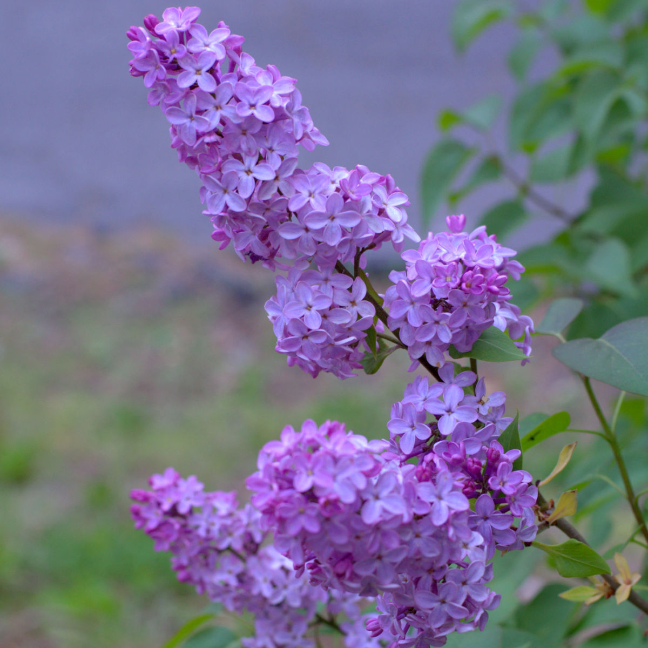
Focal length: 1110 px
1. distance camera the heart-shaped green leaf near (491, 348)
Maybe 38.4 cm.
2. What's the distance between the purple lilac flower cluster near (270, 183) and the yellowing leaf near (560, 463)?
Close to 14.6 cm.
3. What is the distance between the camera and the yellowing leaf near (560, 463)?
40.5 cm from the camera.
